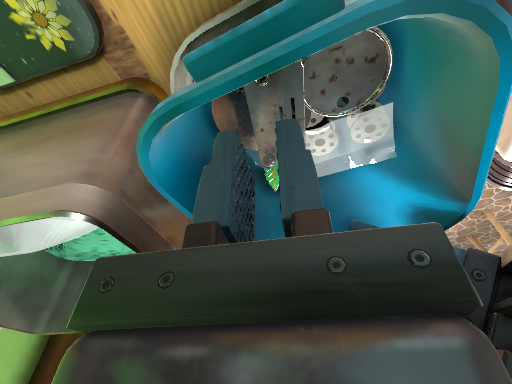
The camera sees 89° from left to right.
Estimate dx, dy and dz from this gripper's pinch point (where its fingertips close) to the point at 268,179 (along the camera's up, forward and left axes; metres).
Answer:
(-0.010, 0.036, -0.004)

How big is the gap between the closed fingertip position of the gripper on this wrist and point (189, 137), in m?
0.04

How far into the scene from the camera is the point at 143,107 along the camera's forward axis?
13.1cm

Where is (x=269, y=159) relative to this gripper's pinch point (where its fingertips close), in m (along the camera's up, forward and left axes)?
(0.000, 0.015, -0.003)

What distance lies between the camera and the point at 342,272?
0.06 m

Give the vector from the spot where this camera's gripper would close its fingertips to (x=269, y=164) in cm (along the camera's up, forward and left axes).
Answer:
(-0.3, 1.6, -0.4)

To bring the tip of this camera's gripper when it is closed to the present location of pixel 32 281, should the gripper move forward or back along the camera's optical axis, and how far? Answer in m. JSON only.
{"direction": "forward", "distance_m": 0.113}

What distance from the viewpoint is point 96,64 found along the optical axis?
13.4 cm

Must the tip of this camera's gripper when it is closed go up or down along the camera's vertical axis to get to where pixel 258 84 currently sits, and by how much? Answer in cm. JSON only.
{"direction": "up", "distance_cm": 3.0}

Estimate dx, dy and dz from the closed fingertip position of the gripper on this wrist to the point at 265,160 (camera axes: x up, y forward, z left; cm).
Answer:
(-0.1, 1.6, -0.1)

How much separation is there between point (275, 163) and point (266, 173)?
0.02 meters

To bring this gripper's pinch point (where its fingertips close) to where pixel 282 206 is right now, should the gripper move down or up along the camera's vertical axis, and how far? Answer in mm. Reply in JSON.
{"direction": "down", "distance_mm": 23}

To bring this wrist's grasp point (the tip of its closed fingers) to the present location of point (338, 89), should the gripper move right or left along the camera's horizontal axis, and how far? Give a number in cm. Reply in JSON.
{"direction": "right", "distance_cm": 3.4}

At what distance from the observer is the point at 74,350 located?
6.2 centimetres

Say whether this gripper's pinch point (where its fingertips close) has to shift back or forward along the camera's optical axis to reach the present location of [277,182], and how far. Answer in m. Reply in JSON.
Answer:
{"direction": "forward", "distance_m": 0.038}

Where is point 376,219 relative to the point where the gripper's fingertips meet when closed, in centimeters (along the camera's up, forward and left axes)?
(-3.4, 1.8, -6.4)

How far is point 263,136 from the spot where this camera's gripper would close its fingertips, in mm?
16

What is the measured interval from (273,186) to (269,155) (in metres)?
0.03

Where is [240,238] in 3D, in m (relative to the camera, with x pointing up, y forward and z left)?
(-0.017, 0.096, 0.006)
